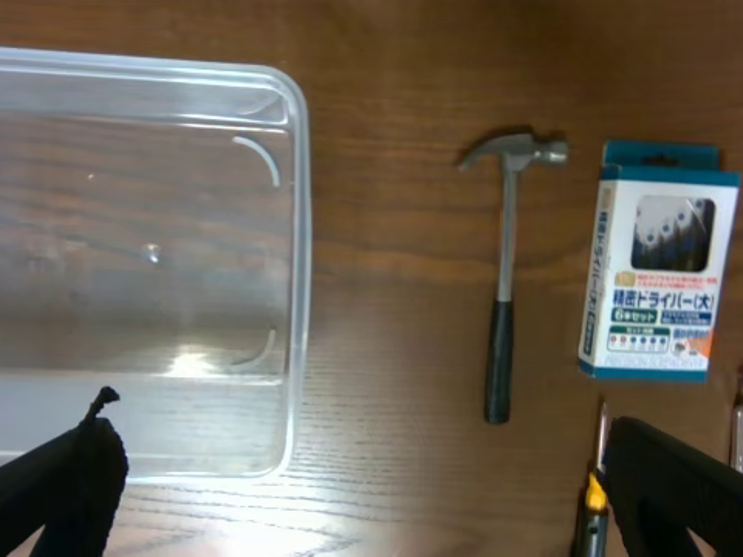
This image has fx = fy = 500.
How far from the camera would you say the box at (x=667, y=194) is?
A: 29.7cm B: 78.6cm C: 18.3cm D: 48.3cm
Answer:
A
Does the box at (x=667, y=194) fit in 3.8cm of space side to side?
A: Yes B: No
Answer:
B
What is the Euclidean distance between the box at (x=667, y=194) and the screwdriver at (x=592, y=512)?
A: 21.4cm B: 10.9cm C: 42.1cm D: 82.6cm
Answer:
A
